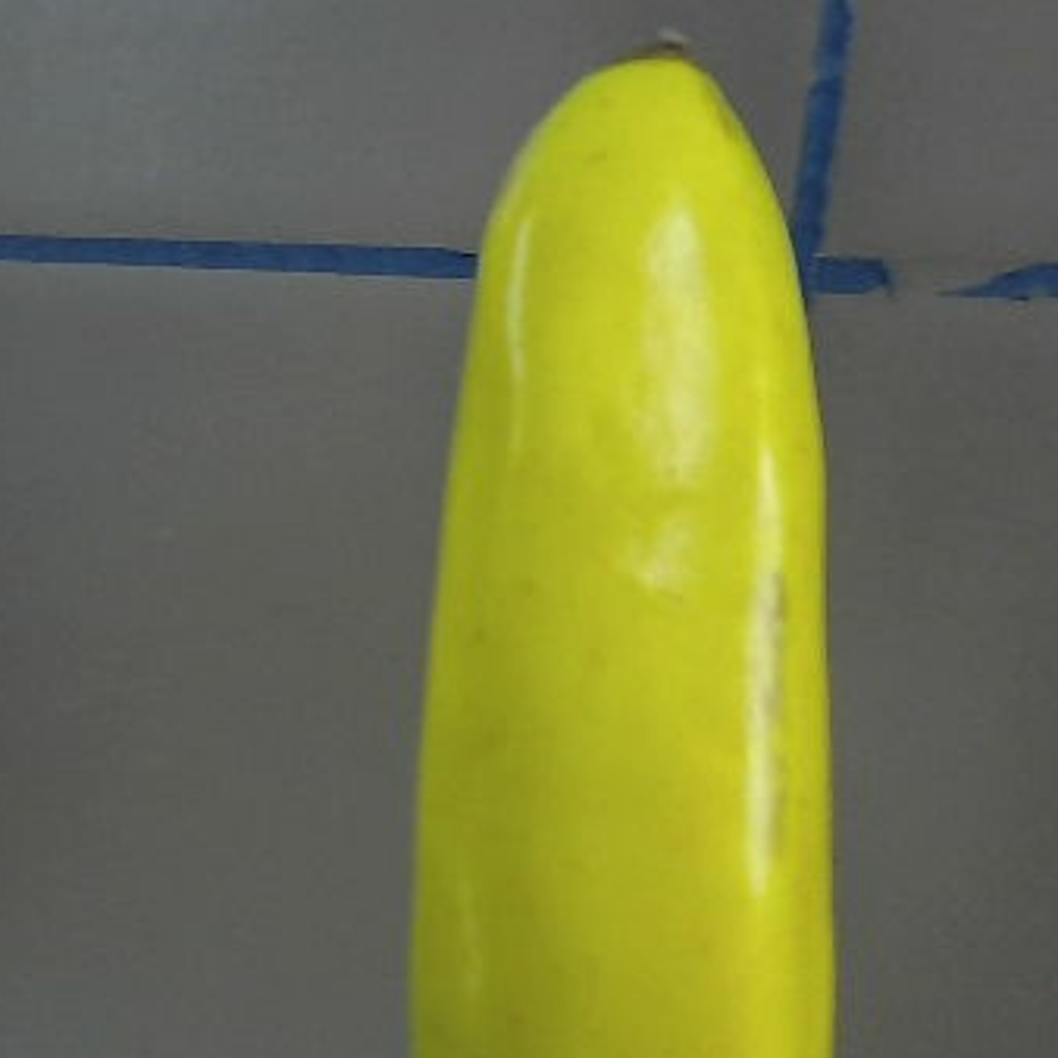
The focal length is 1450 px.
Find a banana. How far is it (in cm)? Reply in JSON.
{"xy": [624, 956], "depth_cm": 12.8}
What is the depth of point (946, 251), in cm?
39.2
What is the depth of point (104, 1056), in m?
0.455
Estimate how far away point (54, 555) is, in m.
0.514
